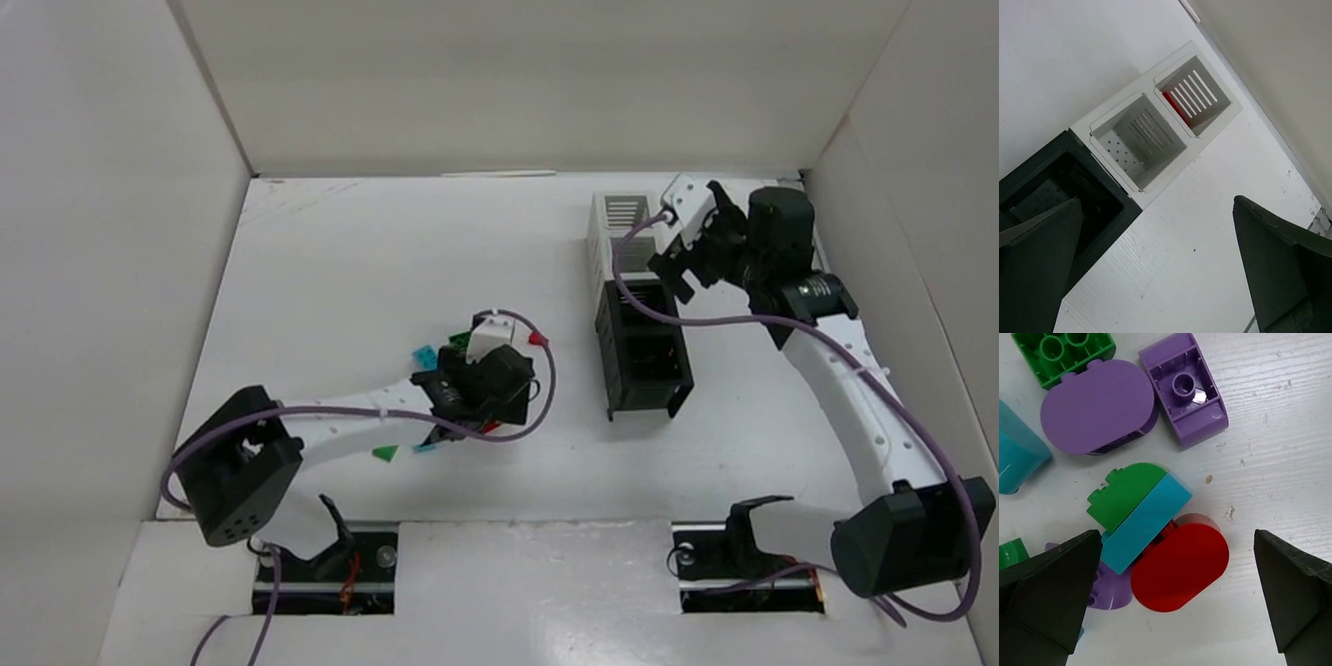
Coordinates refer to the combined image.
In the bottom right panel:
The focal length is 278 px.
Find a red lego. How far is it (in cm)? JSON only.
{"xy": [1183, 569], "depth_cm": 16.1}
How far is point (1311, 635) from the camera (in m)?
0.081
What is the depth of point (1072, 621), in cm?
11.4
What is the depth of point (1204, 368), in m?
0.151
